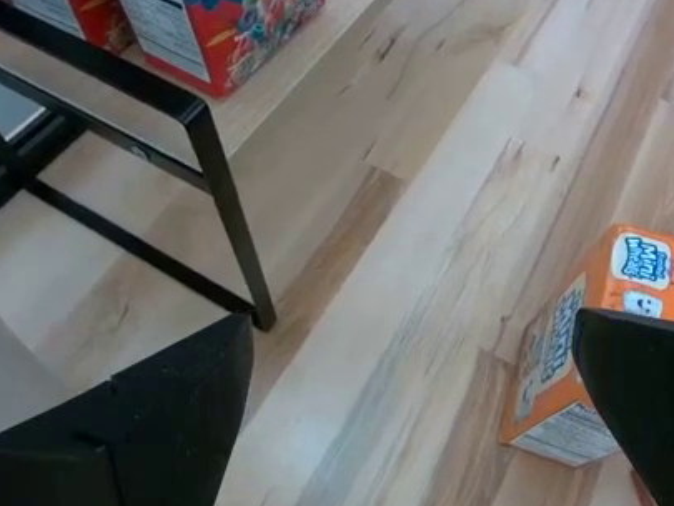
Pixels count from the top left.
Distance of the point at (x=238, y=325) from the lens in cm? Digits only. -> 10.3
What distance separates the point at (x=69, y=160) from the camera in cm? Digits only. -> 38.7
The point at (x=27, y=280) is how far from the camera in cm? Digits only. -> 34.4
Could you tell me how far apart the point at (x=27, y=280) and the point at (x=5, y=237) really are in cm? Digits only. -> 3.9
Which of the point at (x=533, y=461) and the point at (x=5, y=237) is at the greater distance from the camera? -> point at (x=5, y=237)
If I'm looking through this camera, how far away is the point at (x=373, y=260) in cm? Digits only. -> 34.5
